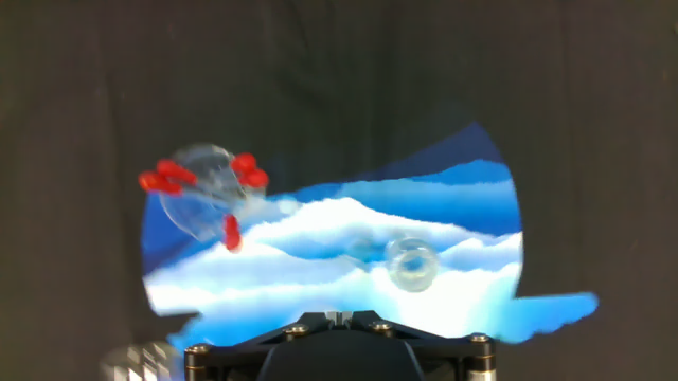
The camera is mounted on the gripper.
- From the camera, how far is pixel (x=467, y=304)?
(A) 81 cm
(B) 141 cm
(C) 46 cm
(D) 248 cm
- C
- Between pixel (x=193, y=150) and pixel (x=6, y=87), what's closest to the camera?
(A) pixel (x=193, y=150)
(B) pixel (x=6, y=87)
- A
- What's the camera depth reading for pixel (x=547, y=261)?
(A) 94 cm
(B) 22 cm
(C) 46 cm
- C
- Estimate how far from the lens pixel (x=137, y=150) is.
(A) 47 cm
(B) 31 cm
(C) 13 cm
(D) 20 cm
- A
